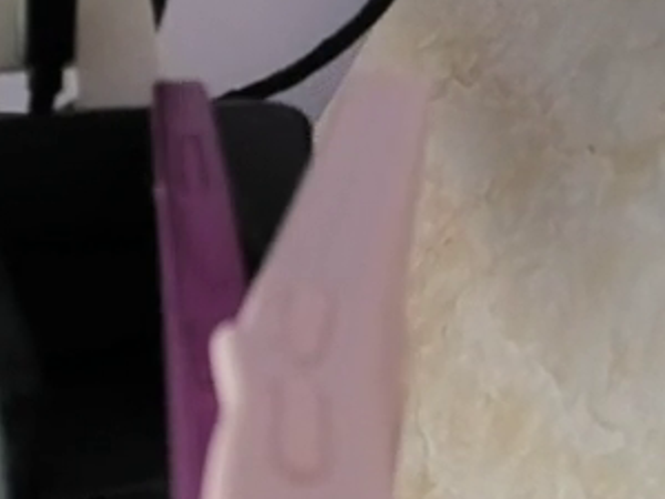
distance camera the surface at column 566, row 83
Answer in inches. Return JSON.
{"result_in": 17.6}
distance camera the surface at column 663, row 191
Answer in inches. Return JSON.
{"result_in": 14.5}
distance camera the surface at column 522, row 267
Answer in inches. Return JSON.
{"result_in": 17.0}
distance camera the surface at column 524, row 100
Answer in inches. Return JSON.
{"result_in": 18.6}
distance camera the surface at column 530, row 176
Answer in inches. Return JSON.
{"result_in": 17.7}
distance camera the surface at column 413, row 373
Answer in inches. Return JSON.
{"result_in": 18.7}
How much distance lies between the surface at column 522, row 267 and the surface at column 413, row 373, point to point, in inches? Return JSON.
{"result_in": 2.9}
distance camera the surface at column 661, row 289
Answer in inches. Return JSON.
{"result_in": 13.9}
